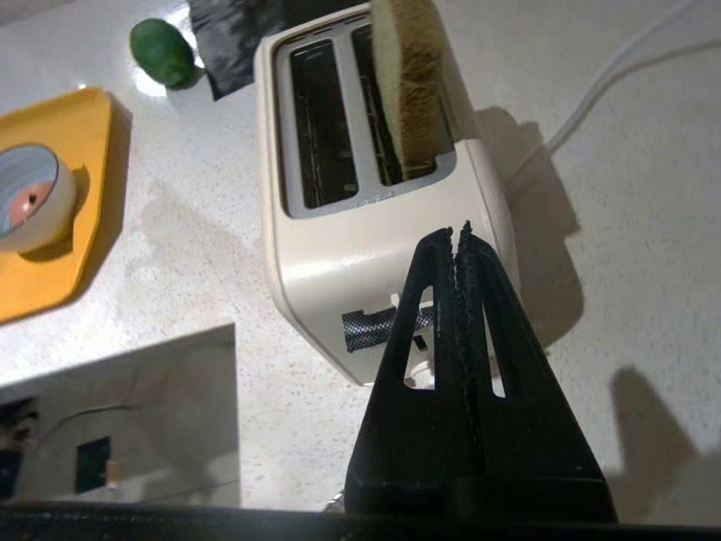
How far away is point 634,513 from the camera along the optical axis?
290 mm

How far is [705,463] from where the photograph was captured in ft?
0.95

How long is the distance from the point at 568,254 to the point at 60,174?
0.49 m

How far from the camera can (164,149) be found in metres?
0.57

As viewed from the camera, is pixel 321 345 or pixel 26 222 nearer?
pixel 321 345

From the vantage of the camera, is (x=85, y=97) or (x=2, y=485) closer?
(x=85, y=97)

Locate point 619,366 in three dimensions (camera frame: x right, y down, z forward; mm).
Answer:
(187, 69, 330)

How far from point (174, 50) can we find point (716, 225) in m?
0.59

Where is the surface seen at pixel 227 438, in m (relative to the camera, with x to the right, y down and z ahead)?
(-0.360, 0.455, 1.339)

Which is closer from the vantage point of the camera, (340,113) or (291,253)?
(291,253)

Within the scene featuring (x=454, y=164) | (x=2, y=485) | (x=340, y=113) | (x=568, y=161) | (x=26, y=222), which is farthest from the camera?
(x=2, y=485)

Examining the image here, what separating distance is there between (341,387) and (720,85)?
1.411 ft

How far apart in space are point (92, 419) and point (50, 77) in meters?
1.12

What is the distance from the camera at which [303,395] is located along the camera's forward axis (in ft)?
1.29

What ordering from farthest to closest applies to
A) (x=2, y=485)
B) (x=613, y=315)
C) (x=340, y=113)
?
(x=2, y=485) → (x=613, y=315) → (x=340, y=113)

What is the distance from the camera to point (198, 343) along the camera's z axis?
1.532ft

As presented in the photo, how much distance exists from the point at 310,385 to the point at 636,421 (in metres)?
0.24

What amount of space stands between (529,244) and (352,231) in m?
0.21

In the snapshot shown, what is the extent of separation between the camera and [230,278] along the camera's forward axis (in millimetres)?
465

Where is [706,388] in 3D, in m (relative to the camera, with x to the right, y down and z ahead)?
(0.236, 0.081, 0.306)

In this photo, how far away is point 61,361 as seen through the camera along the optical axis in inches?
18.90

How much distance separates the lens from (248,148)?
1.748ft

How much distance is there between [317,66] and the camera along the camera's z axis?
31.6cm
